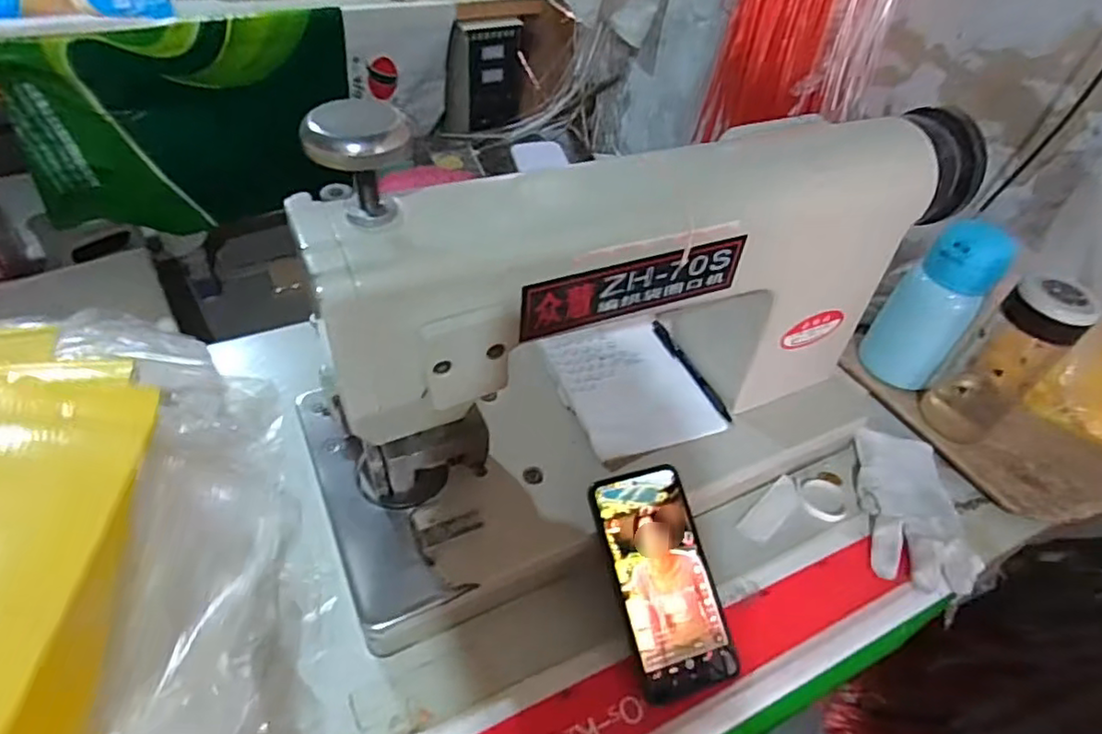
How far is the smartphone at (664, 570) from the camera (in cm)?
47.9
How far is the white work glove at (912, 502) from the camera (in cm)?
57.9
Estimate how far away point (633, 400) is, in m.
0.59
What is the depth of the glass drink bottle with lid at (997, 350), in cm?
59.3
